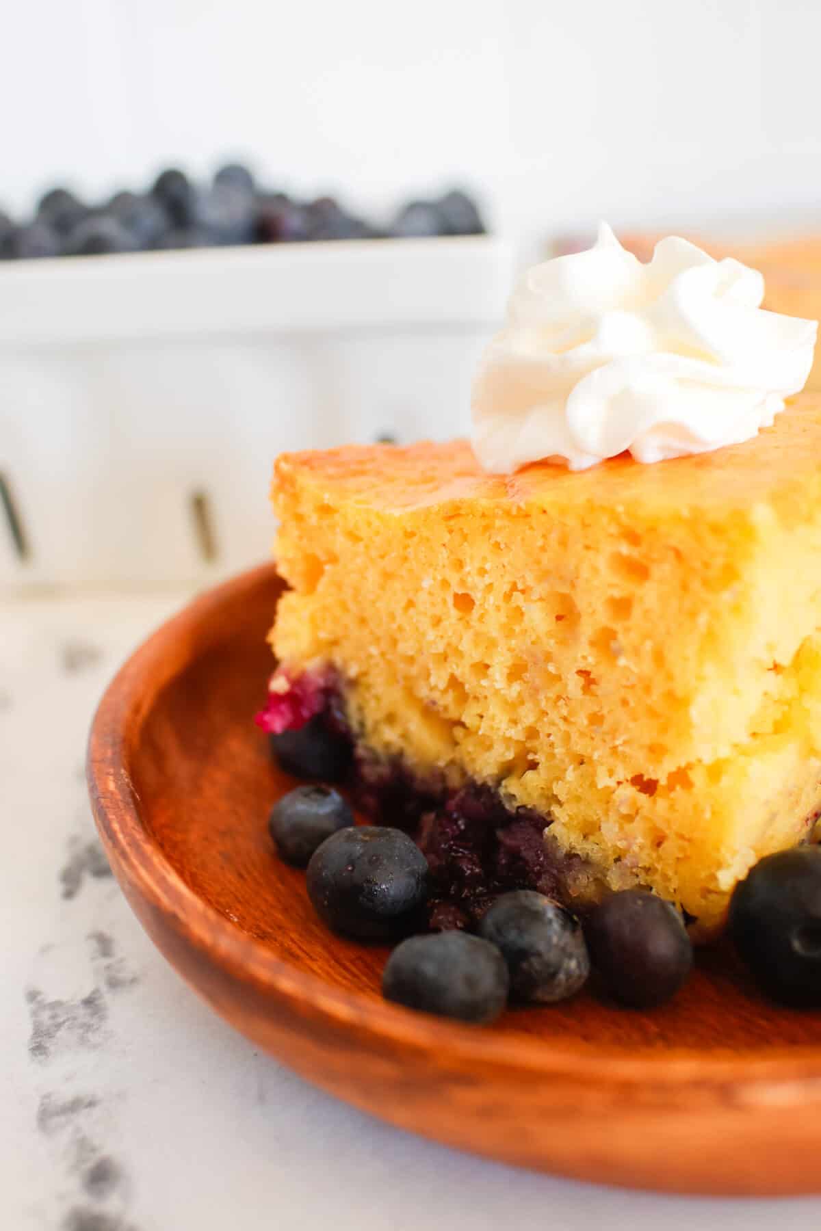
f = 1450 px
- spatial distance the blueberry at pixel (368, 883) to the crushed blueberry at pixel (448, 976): 1 inch
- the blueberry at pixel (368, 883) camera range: 7 inches
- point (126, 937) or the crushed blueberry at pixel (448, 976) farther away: point (126, 937)
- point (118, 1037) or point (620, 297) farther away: point (620, 297)
